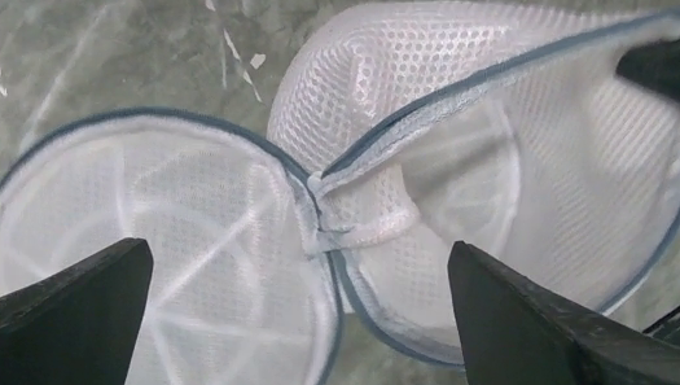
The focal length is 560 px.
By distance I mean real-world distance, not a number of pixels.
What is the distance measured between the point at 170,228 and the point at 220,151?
0.04 m

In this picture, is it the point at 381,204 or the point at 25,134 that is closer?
the point at 381,204

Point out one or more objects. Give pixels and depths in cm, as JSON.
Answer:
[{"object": "hinge", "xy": [330, 240], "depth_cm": 22.1}]

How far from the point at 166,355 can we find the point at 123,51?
15.0 cm

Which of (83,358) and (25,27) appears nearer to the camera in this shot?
(83,358)

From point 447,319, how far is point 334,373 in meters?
0.11

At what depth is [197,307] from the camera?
24.1 cm

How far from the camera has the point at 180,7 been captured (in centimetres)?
28.3

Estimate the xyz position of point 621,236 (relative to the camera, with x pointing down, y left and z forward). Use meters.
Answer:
(0.020, -0.129, 0.260)

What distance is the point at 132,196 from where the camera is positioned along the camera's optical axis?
234mm

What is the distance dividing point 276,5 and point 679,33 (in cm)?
18.7

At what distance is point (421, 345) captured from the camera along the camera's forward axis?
0.730ft

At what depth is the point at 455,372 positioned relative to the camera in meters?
0.33

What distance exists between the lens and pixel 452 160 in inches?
12.14

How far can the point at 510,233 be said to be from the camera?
0.31m

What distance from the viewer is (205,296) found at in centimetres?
24.0

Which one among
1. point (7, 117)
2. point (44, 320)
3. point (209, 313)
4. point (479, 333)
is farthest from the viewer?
point (7, 117)

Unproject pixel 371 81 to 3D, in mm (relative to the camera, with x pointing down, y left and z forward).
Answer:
(-41, -11, 207)
